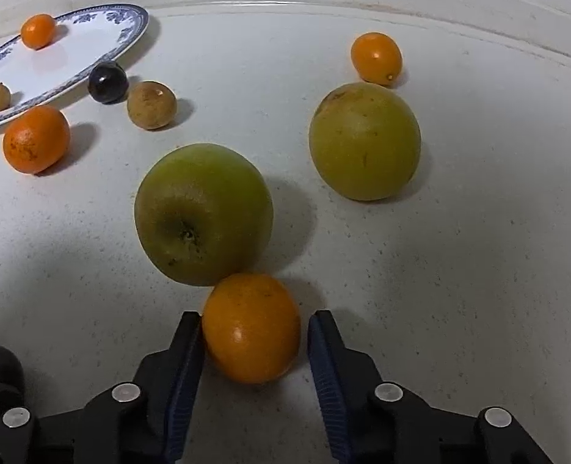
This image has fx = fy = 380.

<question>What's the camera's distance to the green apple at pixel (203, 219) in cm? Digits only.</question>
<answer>11.2</answer>
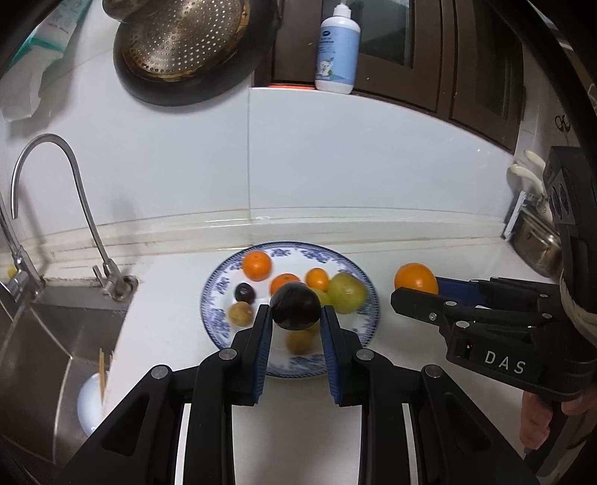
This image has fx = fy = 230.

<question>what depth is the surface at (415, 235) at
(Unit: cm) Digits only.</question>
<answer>42.6</answer>
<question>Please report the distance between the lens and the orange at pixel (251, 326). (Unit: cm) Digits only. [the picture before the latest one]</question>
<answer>10.3</answer>
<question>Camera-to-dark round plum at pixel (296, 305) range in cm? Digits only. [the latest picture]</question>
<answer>11.9</answer>
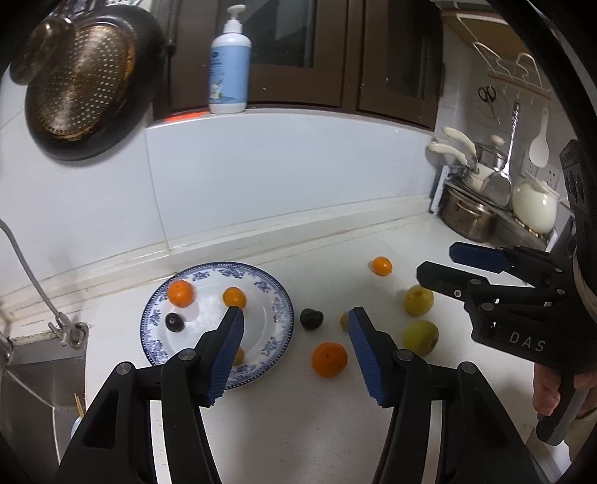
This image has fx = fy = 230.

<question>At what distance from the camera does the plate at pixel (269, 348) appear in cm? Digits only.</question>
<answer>26.1</answer>
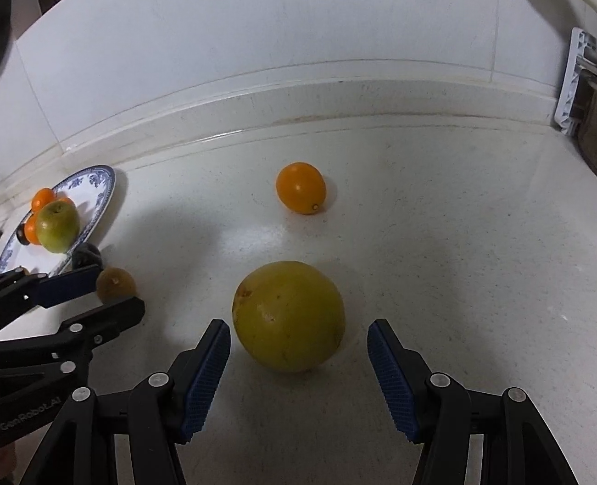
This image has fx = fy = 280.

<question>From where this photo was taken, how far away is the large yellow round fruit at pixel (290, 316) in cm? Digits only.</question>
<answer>9.8</answer>
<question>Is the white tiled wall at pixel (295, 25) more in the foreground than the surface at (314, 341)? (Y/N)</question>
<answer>N.</answer>
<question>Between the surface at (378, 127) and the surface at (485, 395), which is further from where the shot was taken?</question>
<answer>surface at (378, 127)</answer>
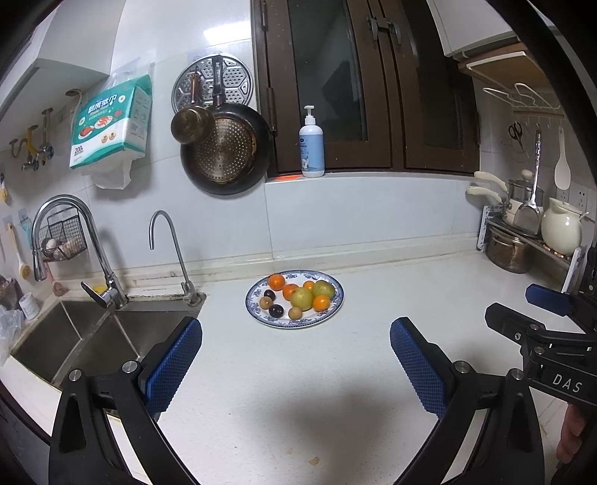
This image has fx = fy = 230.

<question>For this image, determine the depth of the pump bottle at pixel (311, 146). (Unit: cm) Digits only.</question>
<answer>51.9</answer>
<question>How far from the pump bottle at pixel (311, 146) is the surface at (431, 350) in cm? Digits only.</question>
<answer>53.7</answer>
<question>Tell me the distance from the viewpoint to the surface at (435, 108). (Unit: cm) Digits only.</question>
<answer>53.4</answer>
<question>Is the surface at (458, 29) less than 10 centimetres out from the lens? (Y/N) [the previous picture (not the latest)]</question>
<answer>N.</answer>
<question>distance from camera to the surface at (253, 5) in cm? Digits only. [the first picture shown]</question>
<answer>31.9</answer>
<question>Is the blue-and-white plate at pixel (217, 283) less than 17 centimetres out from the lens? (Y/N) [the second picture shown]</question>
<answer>N.</answer>
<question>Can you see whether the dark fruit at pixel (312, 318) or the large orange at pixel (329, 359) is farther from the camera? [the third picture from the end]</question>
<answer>dark fruit</answer>
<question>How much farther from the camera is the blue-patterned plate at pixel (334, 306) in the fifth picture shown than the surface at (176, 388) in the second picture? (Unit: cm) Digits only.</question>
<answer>40.3</answer>
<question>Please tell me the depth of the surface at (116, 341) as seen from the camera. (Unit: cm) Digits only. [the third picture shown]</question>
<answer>24.1</answer>
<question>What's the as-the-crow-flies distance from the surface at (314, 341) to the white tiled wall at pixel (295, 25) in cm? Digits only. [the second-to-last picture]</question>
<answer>28.2</answer>
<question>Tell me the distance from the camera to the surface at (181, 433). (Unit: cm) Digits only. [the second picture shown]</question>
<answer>13.5</answer>
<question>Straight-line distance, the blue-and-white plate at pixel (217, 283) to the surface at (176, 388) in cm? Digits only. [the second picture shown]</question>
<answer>23.1</answer>
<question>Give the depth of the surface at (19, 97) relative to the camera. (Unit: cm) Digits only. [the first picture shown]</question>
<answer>23.6</answer>
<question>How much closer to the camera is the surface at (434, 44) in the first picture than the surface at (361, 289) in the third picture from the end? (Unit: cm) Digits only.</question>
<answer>9.9</answer>
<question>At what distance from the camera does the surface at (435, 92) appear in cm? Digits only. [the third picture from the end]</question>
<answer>48.6</answer>
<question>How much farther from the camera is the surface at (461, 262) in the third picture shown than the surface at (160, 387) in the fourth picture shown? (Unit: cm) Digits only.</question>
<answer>8.8</answer>
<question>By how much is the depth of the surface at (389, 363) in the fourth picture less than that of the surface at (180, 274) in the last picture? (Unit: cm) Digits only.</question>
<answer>52.5</answer>
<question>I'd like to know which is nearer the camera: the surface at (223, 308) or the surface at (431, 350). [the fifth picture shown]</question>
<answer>surface at (431, 350)</answer>
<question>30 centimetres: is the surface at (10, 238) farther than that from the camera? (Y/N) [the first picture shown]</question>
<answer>N.</answer>
